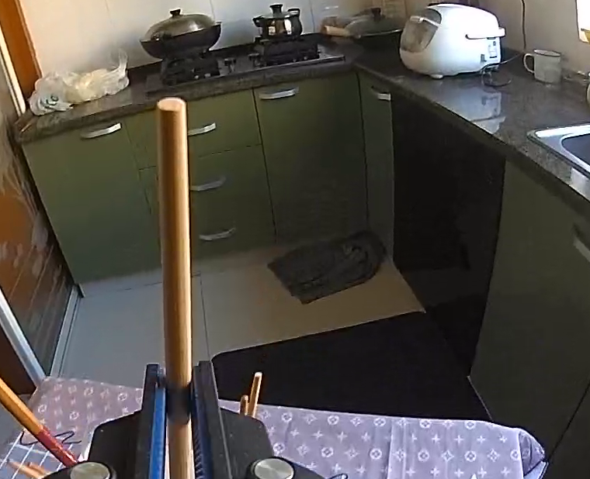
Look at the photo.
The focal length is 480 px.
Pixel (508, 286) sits 103.2 centimetres from the camera.
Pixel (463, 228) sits 122.1 centimetres from the camera.
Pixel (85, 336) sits 171.1 centimetres from the camera.
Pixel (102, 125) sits 156.2 centimetres from the camera.
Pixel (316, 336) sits 162.1 centimetres from the camera.
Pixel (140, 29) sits 189.6 centimetres from the camera.
